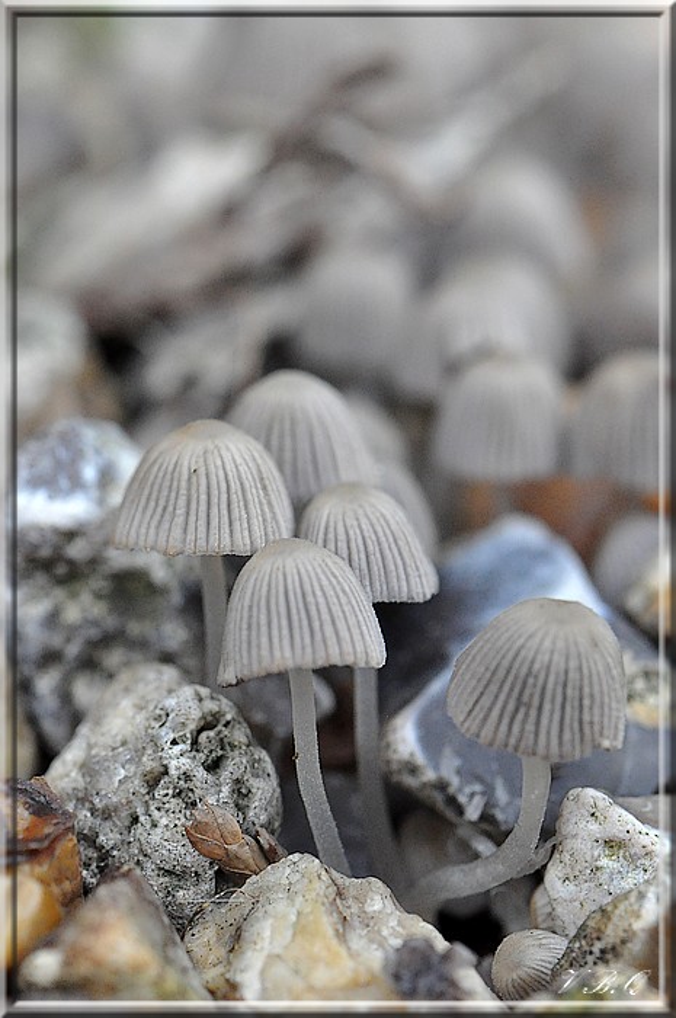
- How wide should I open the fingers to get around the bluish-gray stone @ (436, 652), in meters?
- approx. 0.018 m
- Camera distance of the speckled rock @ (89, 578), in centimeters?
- approx. 12.0 cm
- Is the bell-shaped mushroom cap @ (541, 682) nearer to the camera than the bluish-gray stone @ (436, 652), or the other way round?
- the bell-shaped mushroom cap
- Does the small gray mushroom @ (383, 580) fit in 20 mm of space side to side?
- yes
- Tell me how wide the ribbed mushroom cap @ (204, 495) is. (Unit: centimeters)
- approx. 1.0 cm
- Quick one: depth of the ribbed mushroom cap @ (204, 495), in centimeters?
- approx. 9.8 cm
